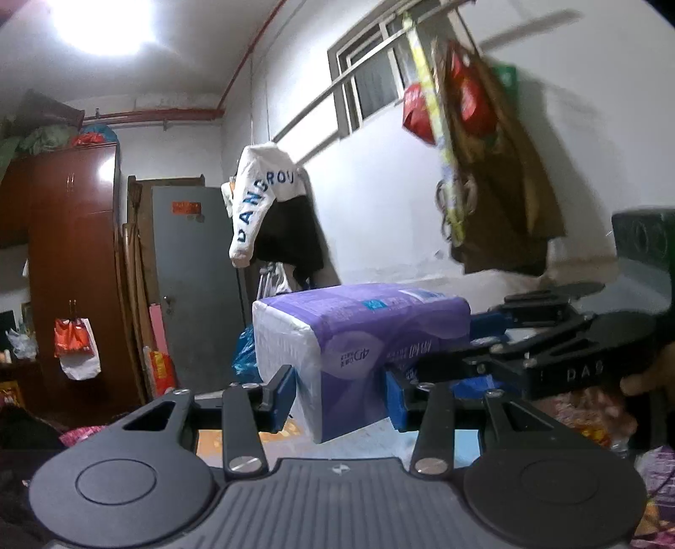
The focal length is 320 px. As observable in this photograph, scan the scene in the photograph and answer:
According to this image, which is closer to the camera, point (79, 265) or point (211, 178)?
point (79, 265)

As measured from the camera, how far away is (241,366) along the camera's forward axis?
1.569m

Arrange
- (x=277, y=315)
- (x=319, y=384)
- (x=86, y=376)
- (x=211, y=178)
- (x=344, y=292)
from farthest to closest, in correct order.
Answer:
1. (x=211, y=178)
2. (x=86, y=376)
3. (x=344, y=292)
4. (x=277, y=315)
5. (x=319, y=384)

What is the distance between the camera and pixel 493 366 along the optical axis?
147 millimetres

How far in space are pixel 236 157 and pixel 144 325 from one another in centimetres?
162.7

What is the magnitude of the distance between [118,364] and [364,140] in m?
2.143

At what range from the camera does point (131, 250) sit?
7.303ft

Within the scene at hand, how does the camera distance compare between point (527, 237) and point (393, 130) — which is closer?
point (527, 237)

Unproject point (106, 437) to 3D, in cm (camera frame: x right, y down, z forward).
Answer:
(-5.8, 3.5, 5.8)

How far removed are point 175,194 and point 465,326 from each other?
283.3 cm

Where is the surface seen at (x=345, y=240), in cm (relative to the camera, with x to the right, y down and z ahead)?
(3.6, -26.5, 138.9)

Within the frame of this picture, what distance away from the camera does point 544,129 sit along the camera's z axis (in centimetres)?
61.0

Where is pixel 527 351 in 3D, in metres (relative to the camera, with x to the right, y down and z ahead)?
(0.096, 0.026, 0.137)

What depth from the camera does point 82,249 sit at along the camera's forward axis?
1706mm

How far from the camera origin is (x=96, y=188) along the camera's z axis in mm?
1747

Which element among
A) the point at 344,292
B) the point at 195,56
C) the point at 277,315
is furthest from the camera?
the point at 195,56

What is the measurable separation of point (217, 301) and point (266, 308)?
2.643 metres

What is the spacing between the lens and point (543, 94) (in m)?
0.576

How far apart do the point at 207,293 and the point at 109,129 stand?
1816 millimetres

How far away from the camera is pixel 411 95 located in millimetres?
742

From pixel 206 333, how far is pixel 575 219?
265.2 centimetres

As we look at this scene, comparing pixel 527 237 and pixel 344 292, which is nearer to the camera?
pixel 344 292

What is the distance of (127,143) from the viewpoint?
2.256 m
